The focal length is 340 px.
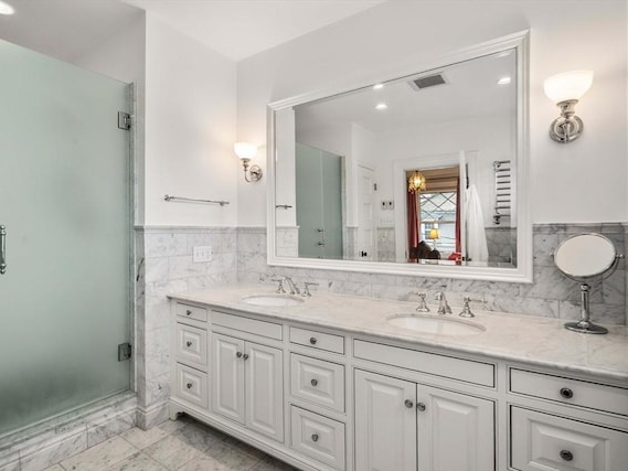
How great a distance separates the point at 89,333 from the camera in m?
2.09

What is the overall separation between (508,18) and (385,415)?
6.74ft

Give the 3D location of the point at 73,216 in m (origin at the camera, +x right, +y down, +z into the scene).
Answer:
(-1.46, -0.11, 2.01)

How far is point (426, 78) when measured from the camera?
6.71ft

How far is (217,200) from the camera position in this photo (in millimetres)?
2727

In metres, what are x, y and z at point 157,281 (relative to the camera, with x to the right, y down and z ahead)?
(-1.07, 0.32, 2.29)

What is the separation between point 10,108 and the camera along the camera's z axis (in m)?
1.76

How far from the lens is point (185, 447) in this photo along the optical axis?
2.05m

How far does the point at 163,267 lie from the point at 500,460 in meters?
2.10

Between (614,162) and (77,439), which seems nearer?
(614,162)

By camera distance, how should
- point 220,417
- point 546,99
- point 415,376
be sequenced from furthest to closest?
point 220,417 > point 546,99 > point 415,376

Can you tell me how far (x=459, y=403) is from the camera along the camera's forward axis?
1357 mm

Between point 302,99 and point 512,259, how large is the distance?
1.73 meters

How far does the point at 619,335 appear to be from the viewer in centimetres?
145

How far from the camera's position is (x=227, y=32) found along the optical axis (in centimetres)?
249

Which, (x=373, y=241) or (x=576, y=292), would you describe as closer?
(x=576, y=292)

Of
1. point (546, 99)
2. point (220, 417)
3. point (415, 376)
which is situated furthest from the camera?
point (220, 417)

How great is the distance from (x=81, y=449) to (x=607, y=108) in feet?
10.8

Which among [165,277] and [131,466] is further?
[165,277]

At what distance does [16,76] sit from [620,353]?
3024 mm

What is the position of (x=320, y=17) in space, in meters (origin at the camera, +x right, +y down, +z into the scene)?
(0.04, -1.48, 2.32)

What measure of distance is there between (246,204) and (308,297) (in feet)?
3.35

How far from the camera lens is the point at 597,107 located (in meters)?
1.61
